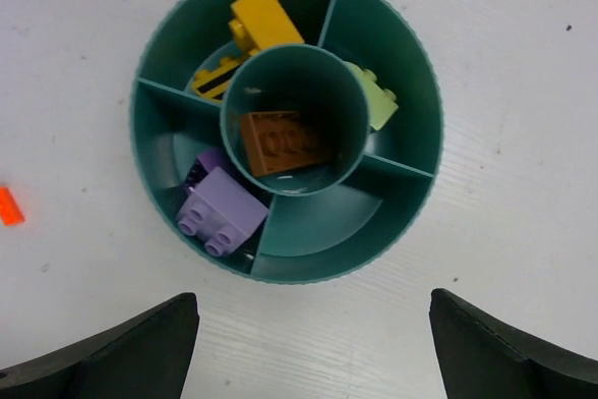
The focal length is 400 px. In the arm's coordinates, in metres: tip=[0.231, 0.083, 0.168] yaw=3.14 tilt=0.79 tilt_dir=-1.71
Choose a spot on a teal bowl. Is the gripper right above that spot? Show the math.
Teal bowl: at (306, 273)
Spot straight below the gripper: (301, 274)
Offset right in the image ≈ 0.002 m
Offset up in the image ≈ 0.000 m
Image right, in the arm's axes = (cos(yaw), sin(yaw)) = (cos(3.14), sin(3.14)) = (-1.000, 0.002)
Image up, in the arm's axes = (-sin(yaw), cos(yaw)) = (-0.002, -1.000)
Move = offset right × image right + offset up × image up = 0.002 × (-1.000, 0.002) + 0.000 × (-0.002, -1.000) = (-0.002, 0.000) m
New position = tip + move = (0.231, 0.083) + (-0.002, 0.000) = (0.229, 0.083) m
Distance to move = √((-0.002)² + 0.000²) = 0.002 m
Lined up (within 0.02 m)? 0.002 < 0.02, so yes
